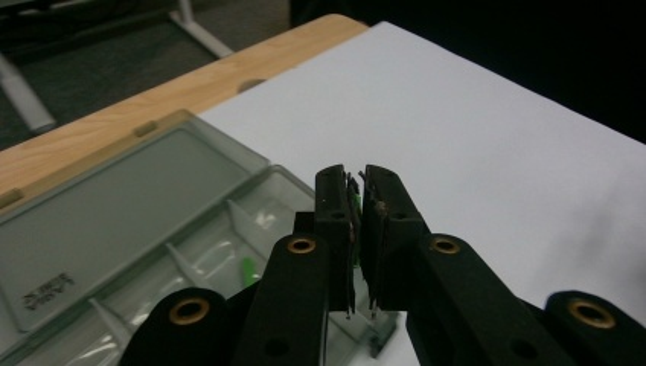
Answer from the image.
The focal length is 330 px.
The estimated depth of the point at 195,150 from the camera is 30.3 cm.
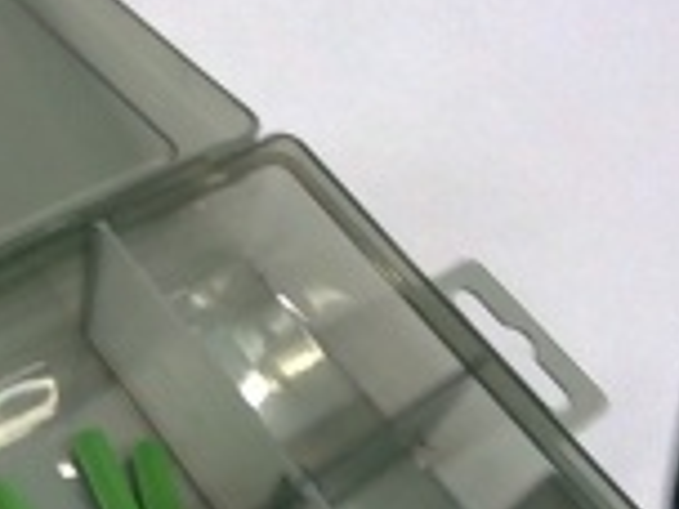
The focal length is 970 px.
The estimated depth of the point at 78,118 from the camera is 23.9 cm.
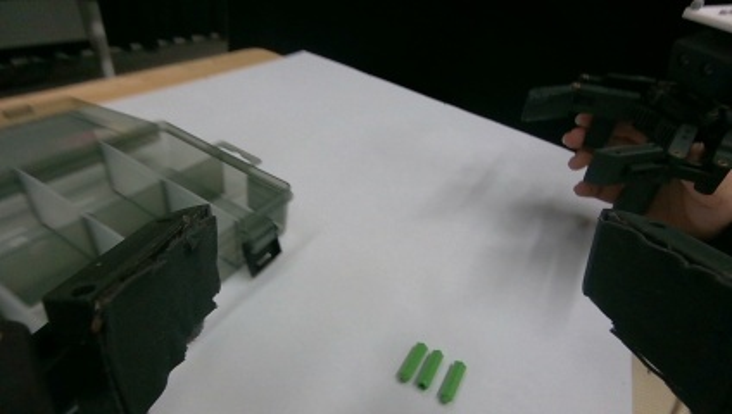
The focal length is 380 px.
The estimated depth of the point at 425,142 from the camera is 42.4 cm.
